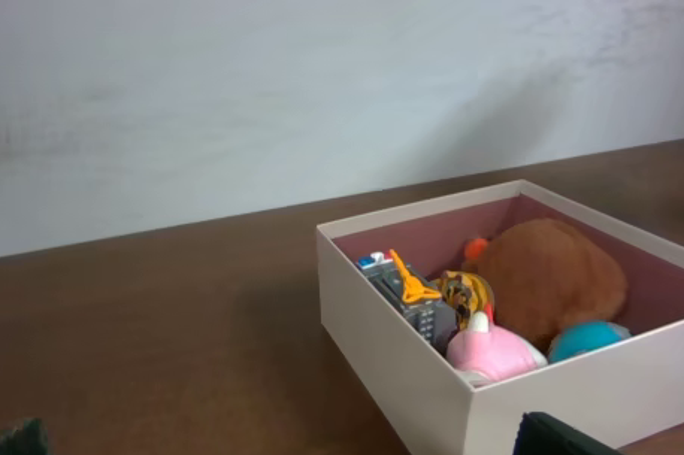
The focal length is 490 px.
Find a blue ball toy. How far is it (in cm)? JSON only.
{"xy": [590, 336], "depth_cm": 28.9}
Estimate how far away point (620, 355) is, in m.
0.232
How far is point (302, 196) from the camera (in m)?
0.648
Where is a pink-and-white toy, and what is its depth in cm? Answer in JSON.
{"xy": [490, 355], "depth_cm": 29.3}
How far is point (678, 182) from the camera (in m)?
0.608
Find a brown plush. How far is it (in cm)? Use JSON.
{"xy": [550, 273], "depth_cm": 32.1}
